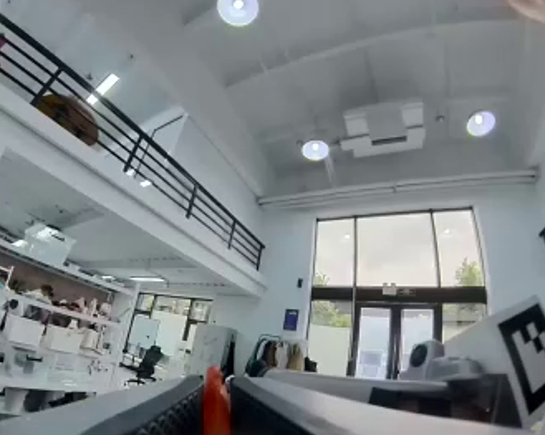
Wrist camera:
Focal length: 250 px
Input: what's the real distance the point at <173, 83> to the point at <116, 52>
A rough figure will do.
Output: I'd say 163 cm.
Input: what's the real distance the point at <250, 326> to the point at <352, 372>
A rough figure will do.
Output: I'd say 234 cm.
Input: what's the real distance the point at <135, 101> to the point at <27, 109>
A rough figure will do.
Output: I'd say 382 cm.
